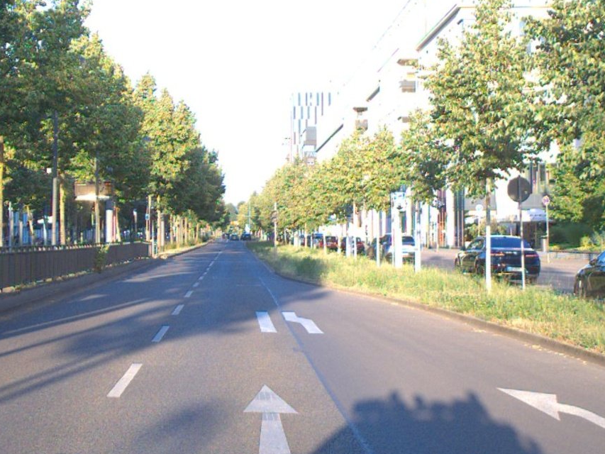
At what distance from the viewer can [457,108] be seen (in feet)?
90.2

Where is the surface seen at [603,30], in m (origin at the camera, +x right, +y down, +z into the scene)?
(4.77, -2.99, 18.43)

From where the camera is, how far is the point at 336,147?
5740cm

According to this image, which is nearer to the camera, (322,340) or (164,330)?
(322,340)

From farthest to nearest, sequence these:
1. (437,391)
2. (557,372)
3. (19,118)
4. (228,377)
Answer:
(19,118)
(557,372)
(228,377)
(437,391)

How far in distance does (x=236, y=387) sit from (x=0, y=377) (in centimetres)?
269

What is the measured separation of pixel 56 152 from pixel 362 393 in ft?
73.8

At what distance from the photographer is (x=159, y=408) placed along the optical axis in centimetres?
1062

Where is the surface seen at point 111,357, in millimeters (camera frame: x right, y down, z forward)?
(-2479, 1616, 14757)

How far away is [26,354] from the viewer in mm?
15047

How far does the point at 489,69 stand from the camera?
27.6 m

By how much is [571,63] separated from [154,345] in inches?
315

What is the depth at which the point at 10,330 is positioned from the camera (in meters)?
18.5

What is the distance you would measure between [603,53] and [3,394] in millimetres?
11321

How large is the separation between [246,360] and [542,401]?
4.44 m

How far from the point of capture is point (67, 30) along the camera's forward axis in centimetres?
2603

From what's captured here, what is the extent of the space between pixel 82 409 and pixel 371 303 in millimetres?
17866

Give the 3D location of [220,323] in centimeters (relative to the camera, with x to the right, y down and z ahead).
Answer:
(-152, 169, 2099)

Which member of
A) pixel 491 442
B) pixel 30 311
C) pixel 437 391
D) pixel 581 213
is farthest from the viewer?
pixel 581 213

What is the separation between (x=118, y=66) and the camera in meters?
46.6

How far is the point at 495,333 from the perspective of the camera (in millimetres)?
20307

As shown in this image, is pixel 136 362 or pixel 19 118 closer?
pixel 136 362

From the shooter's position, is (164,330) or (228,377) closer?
(228,377)
